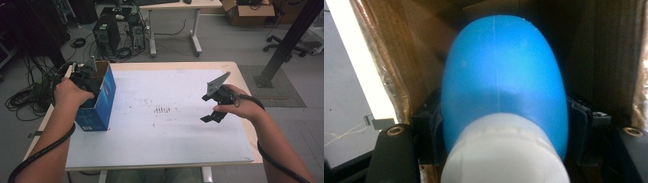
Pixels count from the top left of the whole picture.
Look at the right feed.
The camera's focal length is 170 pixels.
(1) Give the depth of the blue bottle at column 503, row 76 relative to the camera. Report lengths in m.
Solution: 0.066 metres
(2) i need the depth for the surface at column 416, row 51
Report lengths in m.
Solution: 0.090 metres
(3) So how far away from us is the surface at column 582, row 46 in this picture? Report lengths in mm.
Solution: 94 millimetres
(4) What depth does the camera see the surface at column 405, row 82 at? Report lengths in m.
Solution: 0.072 metres
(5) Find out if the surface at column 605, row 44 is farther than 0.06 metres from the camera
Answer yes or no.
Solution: yes
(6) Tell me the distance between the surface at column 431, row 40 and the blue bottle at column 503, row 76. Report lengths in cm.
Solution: 6.7 centimetres
